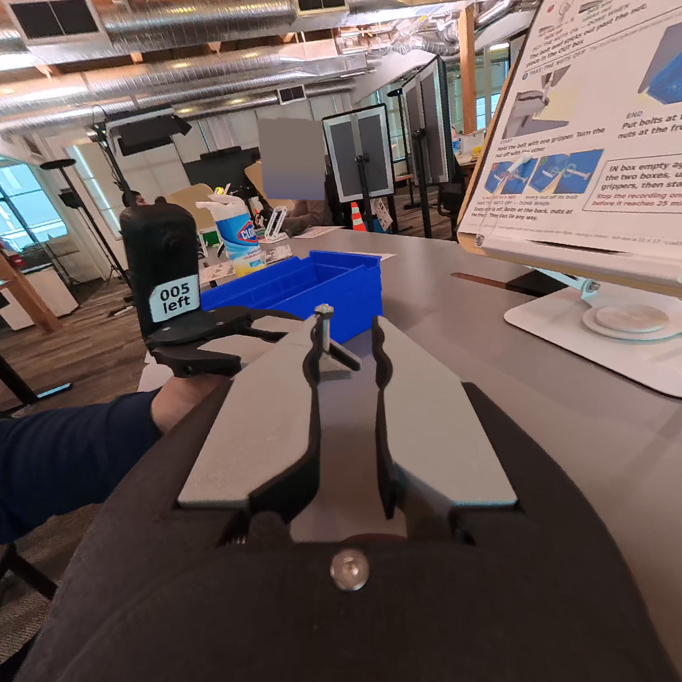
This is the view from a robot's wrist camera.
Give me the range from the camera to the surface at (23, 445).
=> 0.303m
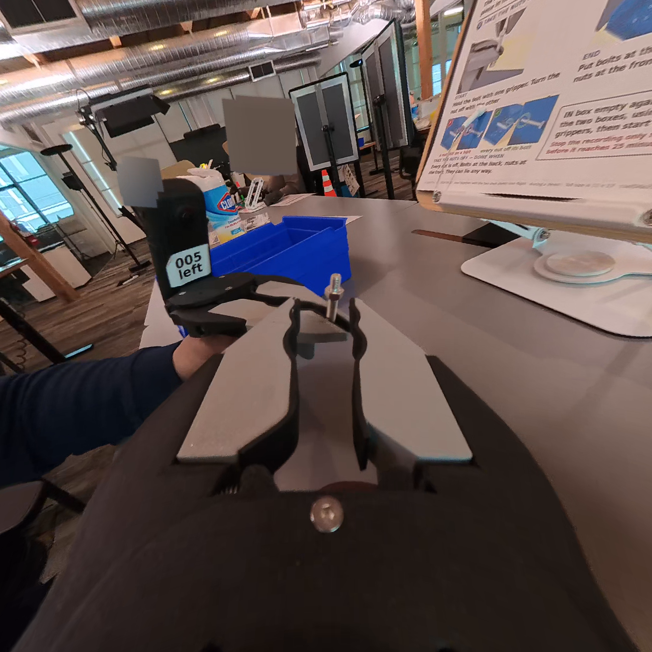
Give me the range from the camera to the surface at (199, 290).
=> 0.227m
